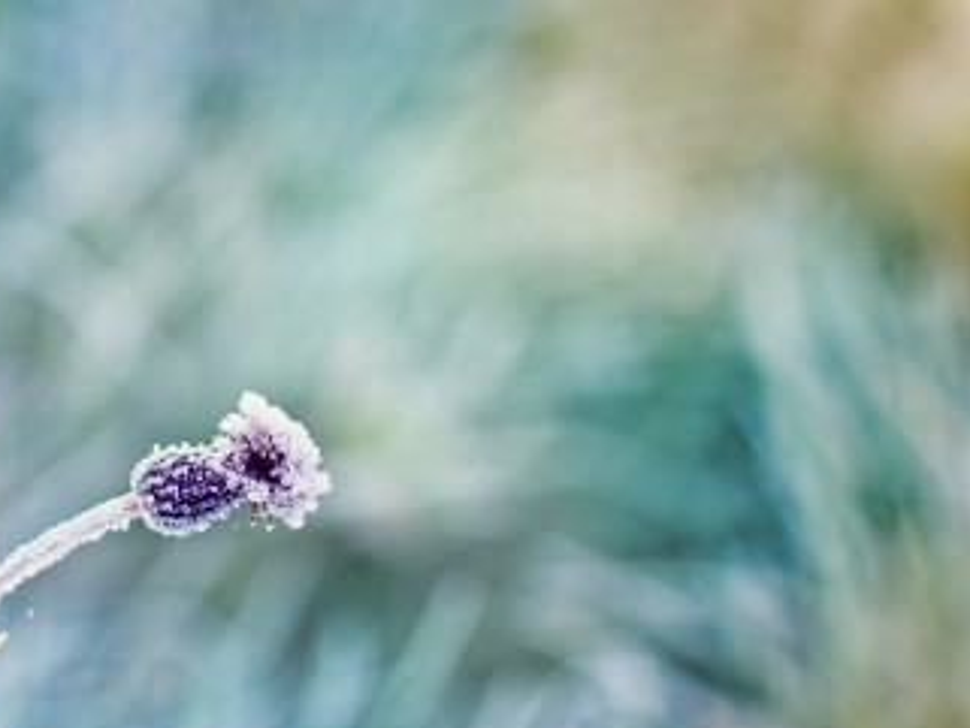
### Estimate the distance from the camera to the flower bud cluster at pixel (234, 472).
Around 9.3 inches

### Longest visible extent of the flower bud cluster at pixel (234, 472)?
Around 0.8 inches

